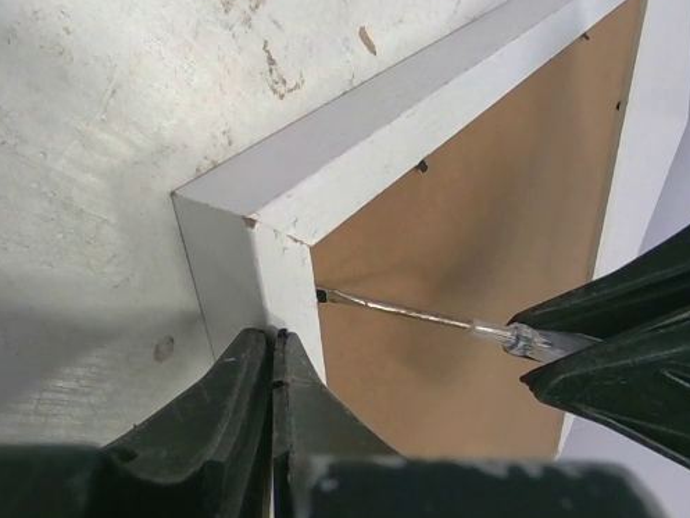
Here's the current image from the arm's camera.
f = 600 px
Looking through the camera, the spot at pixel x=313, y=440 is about 80 millimetres away.
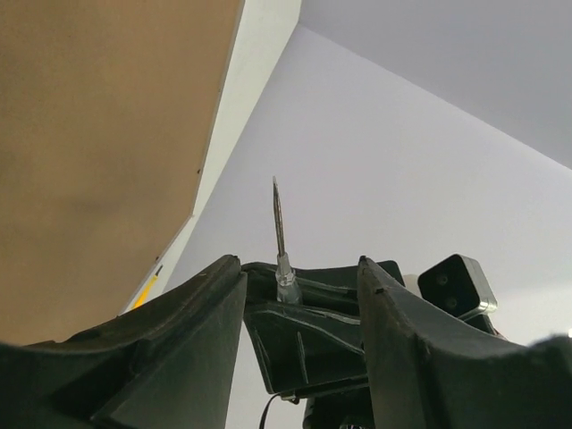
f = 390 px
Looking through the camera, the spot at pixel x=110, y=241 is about 325 millimetres away.
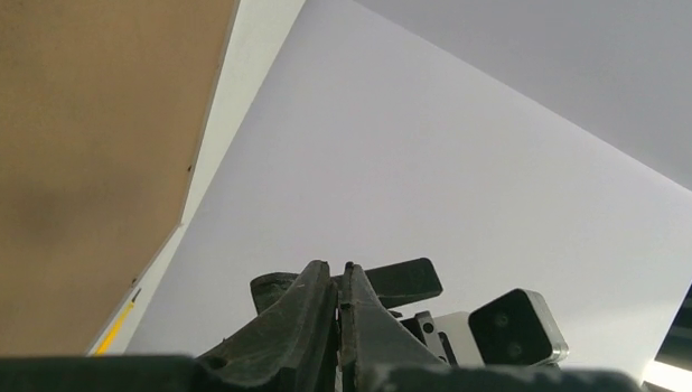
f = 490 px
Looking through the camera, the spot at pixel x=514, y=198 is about 874 millimetres away.
